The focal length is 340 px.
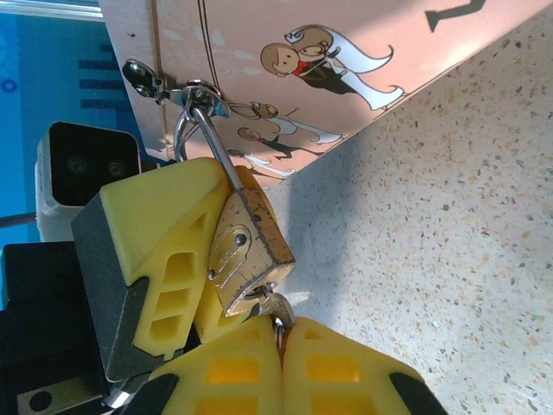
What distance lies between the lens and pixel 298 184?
358mm

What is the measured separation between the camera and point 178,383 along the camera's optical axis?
61mm

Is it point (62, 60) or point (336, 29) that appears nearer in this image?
point (336, 29)

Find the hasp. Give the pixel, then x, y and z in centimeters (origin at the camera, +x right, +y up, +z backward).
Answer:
(185, 91), at (-3.1, 4.0, -11.1)

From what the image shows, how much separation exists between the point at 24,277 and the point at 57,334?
25mm

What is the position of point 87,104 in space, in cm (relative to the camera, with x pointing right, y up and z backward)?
(-39.9, 22.4, -70.4)

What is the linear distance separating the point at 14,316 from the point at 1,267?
0.02 meters

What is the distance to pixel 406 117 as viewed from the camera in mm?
189

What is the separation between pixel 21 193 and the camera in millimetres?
658

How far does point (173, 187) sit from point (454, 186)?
130mm

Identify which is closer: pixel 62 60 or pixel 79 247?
pixel 79 247

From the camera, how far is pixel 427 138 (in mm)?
175

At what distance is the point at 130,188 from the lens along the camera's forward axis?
0.332 feet

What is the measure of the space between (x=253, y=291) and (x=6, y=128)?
79.9 centimetres

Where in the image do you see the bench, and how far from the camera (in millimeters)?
[449, 215], 164 millimeters

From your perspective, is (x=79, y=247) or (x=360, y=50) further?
(x=79, y=247)

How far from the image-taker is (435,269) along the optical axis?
0.579 feet

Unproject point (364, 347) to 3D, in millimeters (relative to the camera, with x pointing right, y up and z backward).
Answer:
(19, -30, -73)

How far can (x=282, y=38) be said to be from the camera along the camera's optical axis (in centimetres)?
8.1

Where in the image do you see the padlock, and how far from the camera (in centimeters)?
(245,245), 9.0 centimeters

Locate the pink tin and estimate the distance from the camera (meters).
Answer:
(345, 53), 0.080 meters
